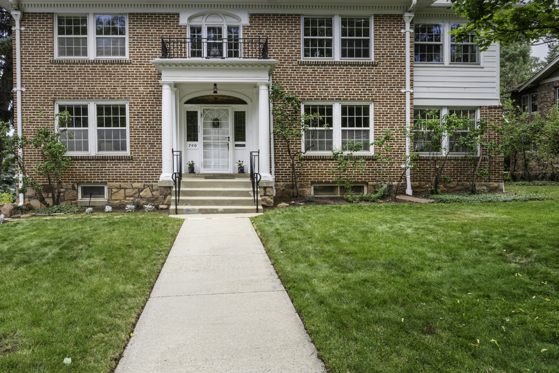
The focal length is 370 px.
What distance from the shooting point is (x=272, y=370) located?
9.02ft

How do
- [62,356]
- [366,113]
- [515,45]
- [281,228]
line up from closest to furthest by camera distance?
[62,356], [281,228], [366,113], [515,45]

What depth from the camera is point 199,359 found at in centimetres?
284

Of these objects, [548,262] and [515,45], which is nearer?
[548,262]

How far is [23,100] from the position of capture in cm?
991

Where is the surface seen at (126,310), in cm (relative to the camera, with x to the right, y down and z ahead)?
(-153, 124, 356)

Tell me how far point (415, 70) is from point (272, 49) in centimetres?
455

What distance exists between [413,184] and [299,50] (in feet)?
17.8

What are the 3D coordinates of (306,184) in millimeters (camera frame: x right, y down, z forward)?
(744, -67, 11430)

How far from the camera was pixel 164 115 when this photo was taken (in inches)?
383

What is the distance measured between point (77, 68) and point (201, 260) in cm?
817

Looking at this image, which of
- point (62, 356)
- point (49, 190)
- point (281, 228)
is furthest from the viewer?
point (49, 190)

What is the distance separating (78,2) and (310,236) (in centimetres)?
944

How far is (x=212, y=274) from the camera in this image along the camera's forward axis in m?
4.83

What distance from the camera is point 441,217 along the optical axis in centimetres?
809

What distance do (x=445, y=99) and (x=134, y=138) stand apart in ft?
31.7

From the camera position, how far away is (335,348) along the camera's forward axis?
2997 mm

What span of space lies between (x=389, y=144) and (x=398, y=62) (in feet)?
8.21

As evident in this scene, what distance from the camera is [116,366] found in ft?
8.77

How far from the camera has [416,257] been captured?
5.24 metres

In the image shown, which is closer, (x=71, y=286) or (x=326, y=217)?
(x=71, y=286)

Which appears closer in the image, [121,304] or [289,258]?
[121,304]

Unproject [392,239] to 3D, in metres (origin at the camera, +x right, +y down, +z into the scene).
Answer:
(1.72, 0.83, 6.18)
